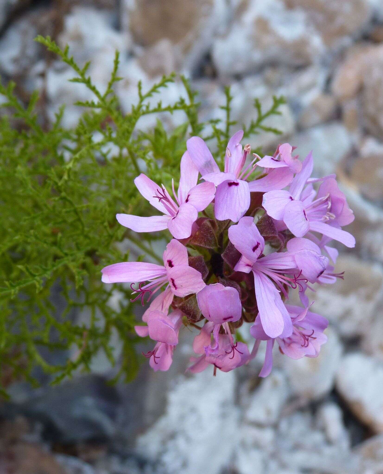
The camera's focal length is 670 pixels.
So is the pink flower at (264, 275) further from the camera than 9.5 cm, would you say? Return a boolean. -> True
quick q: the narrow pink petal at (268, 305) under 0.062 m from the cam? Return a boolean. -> False
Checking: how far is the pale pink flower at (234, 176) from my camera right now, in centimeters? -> 13.2 cm
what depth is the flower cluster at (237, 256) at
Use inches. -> 5.3 in
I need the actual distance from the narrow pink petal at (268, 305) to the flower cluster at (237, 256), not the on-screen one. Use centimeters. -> 1.2 cm
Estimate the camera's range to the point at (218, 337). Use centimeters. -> 13.5 cm
